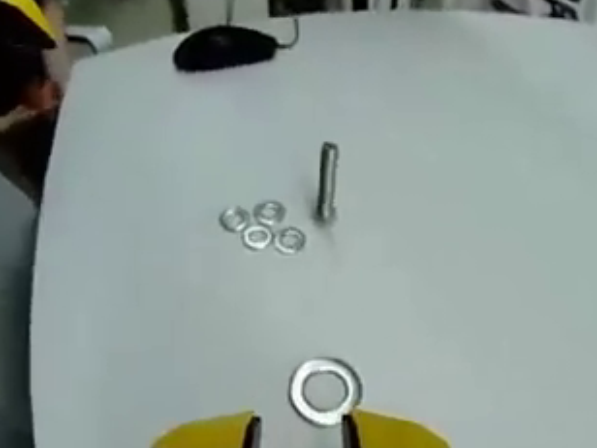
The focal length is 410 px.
Q1. Camera distance of the flat silver steel washer seen at <322, 390> (mm)? Digits only.
A1. 195

Q2. From the camera, how far is pixel <262, 208> (mm)? Digits only.
A2. 279

Q3. Could you estimate how far the upright threaded metal stud seen at <326, 181> is from the camera (mm)? Digits only.
A3. 244

Q4. I'm trying to figure out how much farther back pixel <171, 57> is than pixel <49, 299>. Any idea (mm)? Digits only.
A4. 219

Q5. Assess if pixel <175, 324> is at a larger distance from the camera than pixel <123, 26>.
A5. No

Q6. In this image, which is closer: pixel <237, 445> or pixel <528, 361>?
A6. pixel <237, 445>

Q7. What's the length of the vector from pixel <237, 445> to the upright threaded metal stud seen at <326, 181> (mm)? Digits only.
A7. 177

